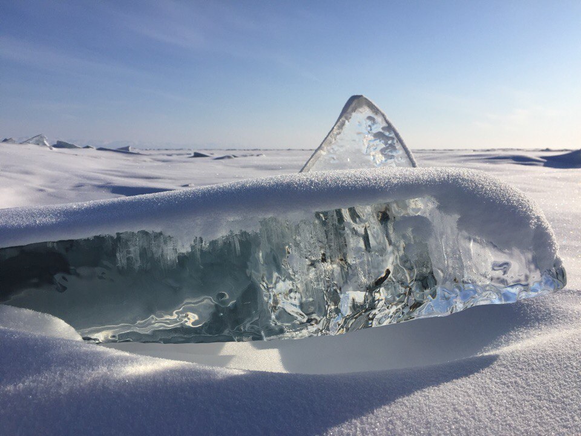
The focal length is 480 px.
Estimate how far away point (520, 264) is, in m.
0.926
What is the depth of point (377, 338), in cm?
99.4
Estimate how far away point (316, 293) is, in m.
0.913
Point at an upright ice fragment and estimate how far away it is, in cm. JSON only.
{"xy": [361, 140], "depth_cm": 141.0}
